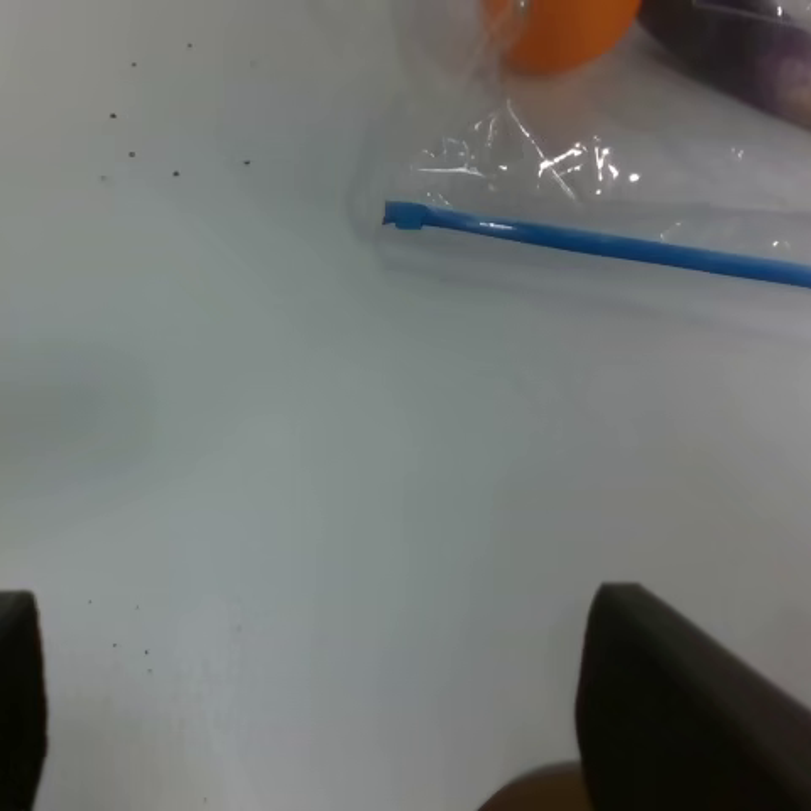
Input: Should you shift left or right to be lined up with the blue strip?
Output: Aligning the TCP with the blue strip requires a shift to the right.
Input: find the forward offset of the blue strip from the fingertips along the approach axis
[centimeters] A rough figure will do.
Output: The forward offset of the blue strip from the gripper's fingertips along the approach axis is 37 centimetres.
